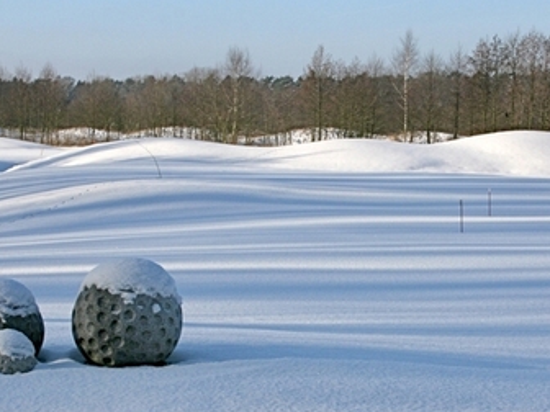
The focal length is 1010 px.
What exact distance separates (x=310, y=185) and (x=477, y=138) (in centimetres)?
1337

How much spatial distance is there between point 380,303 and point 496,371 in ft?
10.6

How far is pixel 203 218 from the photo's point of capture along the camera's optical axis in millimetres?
19757

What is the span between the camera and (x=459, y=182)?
2630 cm

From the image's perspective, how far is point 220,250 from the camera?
14435 millimetres

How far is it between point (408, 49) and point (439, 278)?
44.1 m

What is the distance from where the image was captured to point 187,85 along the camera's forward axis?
77.4m

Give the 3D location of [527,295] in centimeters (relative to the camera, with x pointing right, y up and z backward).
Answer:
(254, -89, -995)

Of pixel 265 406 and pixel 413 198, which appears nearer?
pixel 265 406

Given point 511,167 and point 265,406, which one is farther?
point 511,167

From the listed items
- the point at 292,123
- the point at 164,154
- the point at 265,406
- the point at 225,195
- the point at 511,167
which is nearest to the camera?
the point at 265,406

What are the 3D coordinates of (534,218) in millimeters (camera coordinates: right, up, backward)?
(4907, -225, -18782)

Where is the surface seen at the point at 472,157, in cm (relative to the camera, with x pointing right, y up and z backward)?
(673, 165, -3409)

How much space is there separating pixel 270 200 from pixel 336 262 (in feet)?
29.7

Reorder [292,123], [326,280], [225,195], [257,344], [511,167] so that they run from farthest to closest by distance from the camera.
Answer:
[292,123] → [511,167] → [225,195] → [326,280] → [257,344]

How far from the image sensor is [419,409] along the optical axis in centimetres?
560

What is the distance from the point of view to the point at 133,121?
76.0 m

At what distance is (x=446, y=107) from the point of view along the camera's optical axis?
62.3 meters

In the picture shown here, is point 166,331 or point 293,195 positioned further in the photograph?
point 293,195

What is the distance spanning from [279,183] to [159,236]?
329 inches

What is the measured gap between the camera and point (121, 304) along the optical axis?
633cm

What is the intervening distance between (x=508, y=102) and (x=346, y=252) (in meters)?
46.1

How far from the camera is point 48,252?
14.9 metres
